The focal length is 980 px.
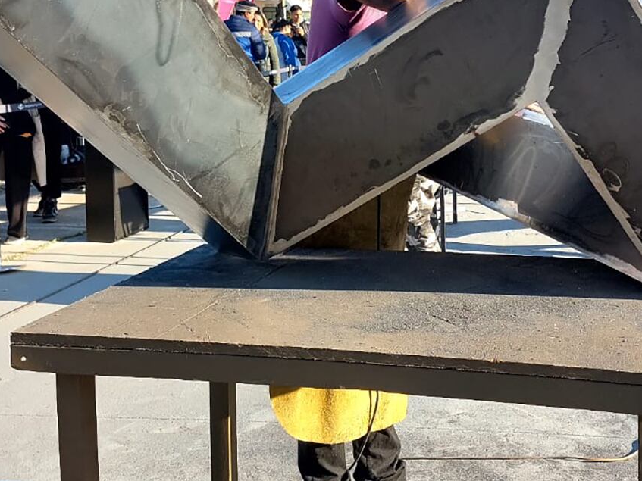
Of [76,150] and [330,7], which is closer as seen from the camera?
[330,7]

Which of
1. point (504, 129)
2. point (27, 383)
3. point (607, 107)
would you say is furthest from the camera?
point (27, 383)

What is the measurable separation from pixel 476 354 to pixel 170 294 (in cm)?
75

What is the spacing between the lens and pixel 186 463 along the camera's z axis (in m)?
3.67

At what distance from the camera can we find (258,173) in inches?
87.3

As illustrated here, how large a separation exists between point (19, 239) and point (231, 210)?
607 cm

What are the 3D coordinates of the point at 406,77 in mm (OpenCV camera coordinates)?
(177, -337, 2003)

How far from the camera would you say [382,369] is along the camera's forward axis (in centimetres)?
168

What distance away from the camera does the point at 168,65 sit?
1976 millimetres

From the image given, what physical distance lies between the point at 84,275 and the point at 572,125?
16.9ft

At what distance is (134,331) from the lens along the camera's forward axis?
184 centimetres

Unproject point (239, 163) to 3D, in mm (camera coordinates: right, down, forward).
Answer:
(-172, -169, 2149)

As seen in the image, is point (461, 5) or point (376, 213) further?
point (376, 213)

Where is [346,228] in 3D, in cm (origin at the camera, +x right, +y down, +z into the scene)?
(8, -4, 277)

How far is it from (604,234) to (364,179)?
1.85ft

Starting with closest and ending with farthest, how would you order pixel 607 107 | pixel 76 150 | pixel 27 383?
pixel 607 107
pixel 27 383
pixel 76 150

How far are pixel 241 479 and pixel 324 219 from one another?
158 centimetres

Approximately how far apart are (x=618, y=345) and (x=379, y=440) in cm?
142

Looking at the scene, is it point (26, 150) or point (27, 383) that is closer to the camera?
point (27, 383)

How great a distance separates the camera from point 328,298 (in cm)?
206

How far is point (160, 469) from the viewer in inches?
143

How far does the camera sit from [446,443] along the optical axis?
3.77 meters

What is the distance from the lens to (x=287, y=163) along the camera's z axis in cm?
221
